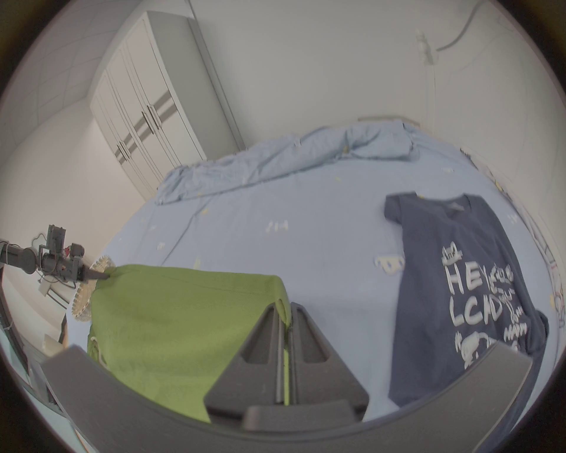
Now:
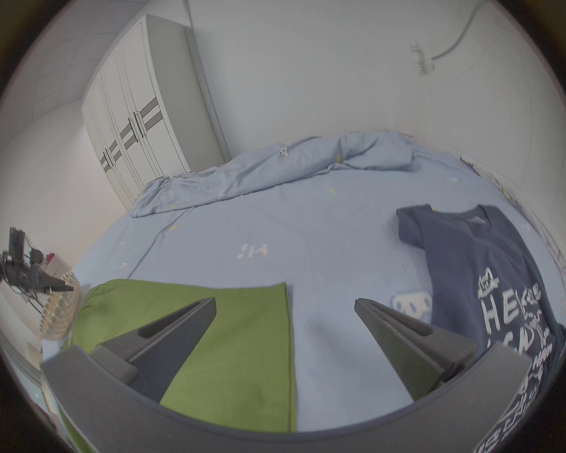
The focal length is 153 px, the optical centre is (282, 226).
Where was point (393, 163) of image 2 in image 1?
[393, 154]
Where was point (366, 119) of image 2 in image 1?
[376, 105]
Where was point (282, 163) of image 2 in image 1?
[296, 154]
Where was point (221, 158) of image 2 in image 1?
[235, 146]
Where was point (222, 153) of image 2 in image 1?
[235, 140]
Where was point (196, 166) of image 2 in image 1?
[212, 155]
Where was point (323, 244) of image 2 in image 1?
[328, 220]
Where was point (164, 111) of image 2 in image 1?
[177, 103]
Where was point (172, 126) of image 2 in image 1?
[187, 118]
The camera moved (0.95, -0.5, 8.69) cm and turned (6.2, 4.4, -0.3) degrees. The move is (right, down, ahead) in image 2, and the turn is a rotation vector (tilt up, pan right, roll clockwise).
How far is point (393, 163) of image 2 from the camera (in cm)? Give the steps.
In image 1: (393, 154)
Lens distortion: too large to triangulate
Estimated depth ≈ 35.4 cm
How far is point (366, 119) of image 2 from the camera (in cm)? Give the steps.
In image 1: (376, 105)
Lens distortion: too large to triangulate
Estimated depth ≈ 98.9 cm
